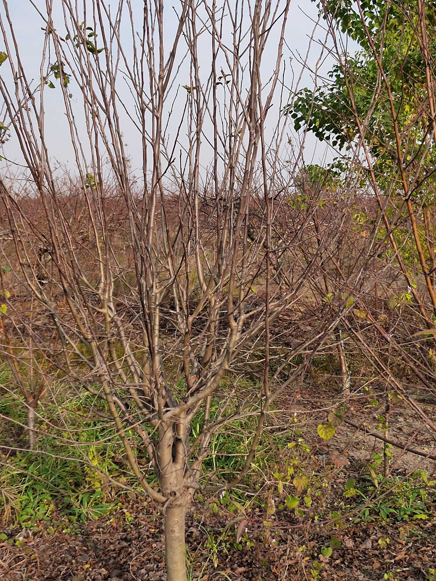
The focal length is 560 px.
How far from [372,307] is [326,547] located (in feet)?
4.57

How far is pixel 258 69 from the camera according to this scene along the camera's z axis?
1.58 m

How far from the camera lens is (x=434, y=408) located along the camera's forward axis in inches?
172

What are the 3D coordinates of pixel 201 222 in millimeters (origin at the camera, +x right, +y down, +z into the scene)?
(-129, -528, 4305)

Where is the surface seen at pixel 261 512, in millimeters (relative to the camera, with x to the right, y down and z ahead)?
(247, 1298, 3408)

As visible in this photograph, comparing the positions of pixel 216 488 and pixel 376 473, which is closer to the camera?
pixel 216 488

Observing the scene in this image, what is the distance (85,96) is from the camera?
1.67 meters

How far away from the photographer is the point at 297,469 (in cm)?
358

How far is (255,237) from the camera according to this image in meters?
2.66

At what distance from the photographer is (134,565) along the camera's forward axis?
305cm

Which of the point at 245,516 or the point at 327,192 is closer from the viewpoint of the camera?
the point at 245,516

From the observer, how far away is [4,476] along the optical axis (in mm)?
3495

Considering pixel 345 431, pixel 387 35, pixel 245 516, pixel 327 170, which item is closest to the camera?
pixel 327 170

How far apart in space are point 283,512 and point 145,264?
2.31 meters

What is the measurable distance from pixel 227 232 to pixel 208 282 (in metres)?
0.40

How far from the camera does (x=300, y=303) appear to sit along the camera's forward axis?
4.95m

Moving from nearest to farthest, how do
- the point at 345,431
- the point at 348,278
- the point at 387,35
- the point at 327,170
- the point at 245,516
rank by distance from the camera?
1. the point at 348,278
2. the point at 327,170
3. the point at 245,516
4. the point at 345,431
5. the point at 387,35

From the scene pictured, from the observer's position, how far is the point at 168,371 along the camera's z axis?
398 centimetres

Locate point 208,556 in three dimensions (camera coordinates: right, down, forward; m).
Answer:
(-0.05, 1.40, 3.06)

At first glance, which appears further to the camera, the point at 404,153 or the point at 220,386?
the point at 220,386

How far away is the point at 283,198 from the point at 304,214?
2.65ft

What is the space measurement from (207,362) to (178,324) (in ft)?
0.59

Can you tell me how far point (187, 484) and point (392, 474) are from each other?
1951mm
